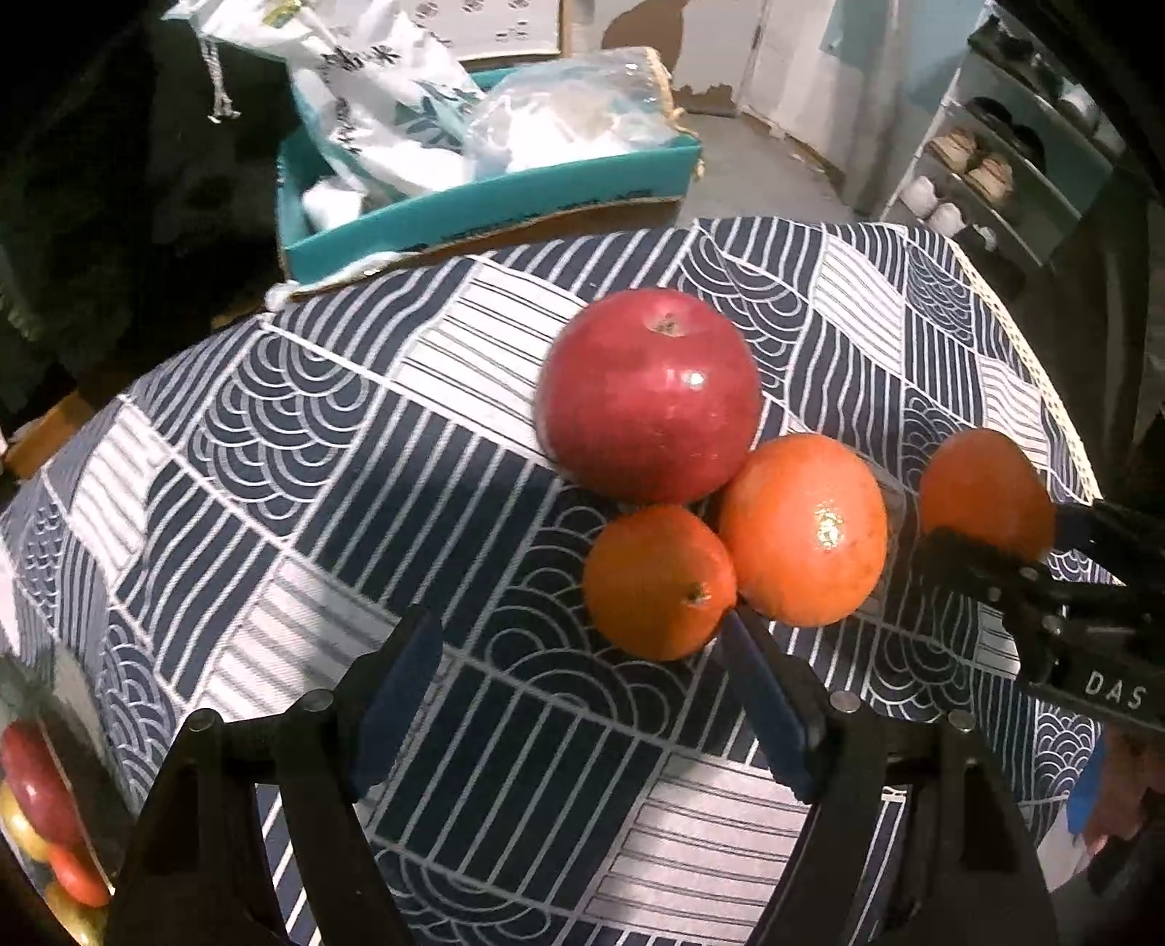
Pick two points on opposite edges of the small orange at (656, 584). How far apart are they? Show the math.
Real size ≈ 4.3 cm
Edges: (615, 646), (701, 519)
Size in the image = sqrt((701 - 615)^2 + (646 - 519)^2) = 153 px
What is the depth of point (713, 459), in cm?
12.0
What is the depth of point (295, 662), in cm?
11.7
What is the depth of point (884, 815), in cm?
11.3
